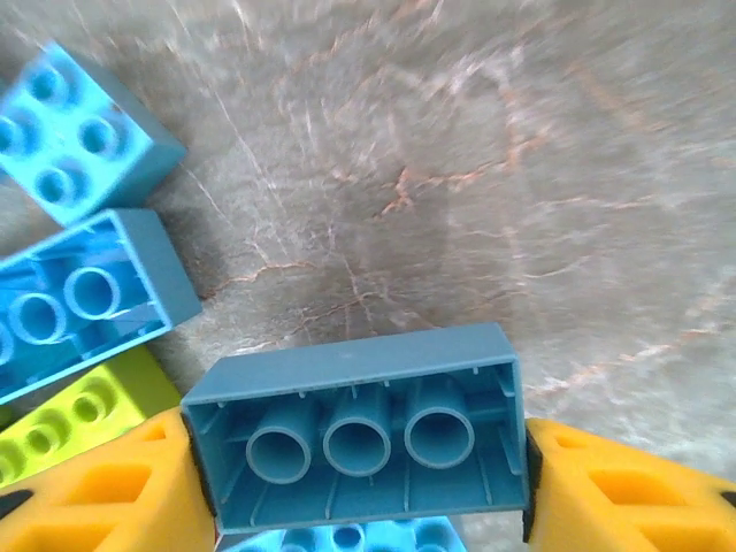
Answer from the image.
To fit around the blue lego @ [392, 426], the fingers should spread 34 mm.
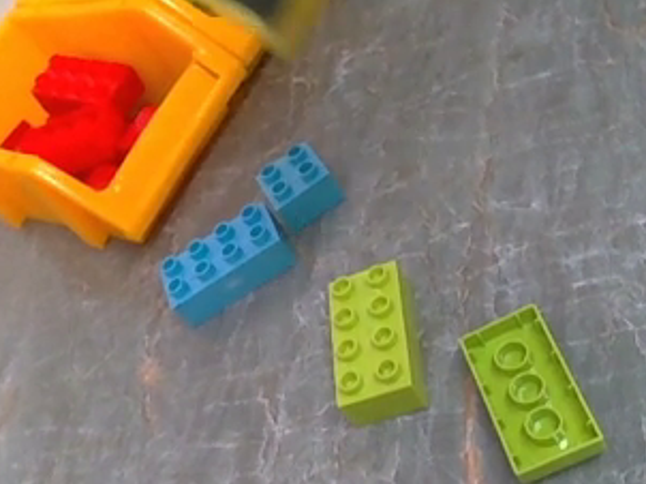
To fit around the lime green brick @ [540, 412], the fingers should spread 32 mm.
